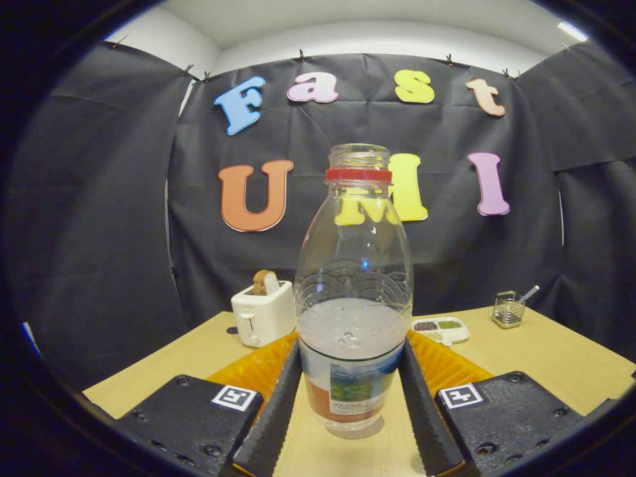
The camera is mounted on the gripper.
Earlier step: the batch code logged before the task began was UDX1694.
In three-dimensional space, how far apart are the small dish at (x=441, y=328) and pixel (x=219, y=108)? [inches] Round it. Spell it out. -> Fifty-four inches.
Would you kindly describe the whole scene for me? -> A gripper is holding a clear bottle, partly filled with cloudy liquid, over a light wooden table. A white toaster, a divided white dish and a small wire basket sit on the table. Behind them, colourful letters reading "Fast UMI" hang on black curtains.
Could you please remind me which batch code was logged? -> UDX1694
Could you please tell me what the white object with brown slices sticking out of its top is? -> It is a toaster, with what looks like bread in its slots.
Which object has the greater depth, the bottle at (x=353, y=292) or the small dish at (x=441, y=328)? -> The small dish.
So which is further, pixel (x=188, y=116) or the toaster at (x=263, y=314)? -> Pixel (x=188, y=116).
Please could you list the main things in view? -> Bottle, gripper, toaster, divided dish, wire basket, table, letters, black curtains
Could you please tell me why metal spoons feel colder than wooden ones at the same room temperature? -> Metal conducts heat away from your hand faster than wood does.
